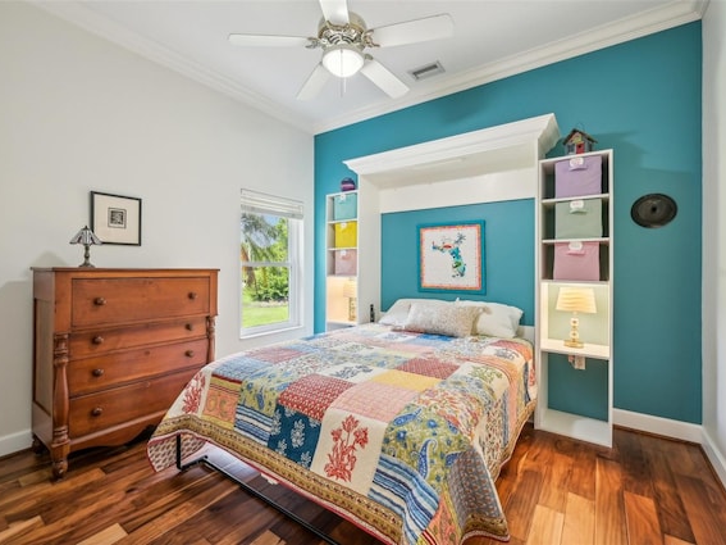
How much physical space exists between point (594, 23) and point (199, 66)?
312 cm

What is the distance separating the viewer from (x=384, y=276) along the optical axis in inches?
149

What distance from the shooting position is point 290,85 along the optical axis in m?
3.30

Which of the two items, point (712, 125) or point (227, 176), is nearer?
point (712, 125)

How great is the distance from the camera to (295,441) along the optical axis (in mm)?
1491

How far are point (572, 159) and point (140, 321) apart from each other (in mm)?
3094

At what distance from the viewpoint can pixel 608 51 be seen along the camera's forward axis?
264cm

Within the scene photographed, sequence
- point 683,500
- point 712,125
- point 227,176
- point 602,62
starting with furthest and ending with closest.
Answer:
point 227,176, point 602,62, point 712,125, point 683,500

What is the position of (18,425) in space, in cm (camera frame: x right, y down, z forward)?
(-219, 97, 215)

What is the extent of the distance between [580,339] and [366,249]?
2006 mm

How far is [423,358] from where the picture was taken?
2.08m

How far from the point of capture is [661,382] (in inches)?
97.3

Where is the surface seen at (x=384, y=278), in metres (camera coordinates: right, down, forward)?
(0.23, 0.07, 3.78)

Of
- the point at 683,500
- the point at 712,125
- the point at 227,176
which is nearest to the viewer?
the point at 683,500

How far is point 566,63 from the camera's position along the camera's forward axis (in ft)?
9.17

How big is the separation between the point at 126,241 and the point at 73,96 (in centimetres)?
102

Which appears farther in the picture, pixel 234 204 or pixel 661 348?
pixel 234 204

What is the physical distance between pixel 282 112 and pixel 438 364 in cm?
320

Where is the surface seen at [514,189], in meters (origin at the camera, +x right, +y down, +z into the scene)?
(1.29, -0.71, 3.02)

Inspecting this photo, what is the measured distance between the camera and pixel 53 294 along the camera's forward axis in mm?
1859

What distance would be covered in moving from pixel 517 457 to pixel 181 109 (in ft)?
12.0

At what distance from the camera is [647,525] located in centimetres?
161

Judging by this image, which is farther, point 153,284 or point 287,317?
point 287,317
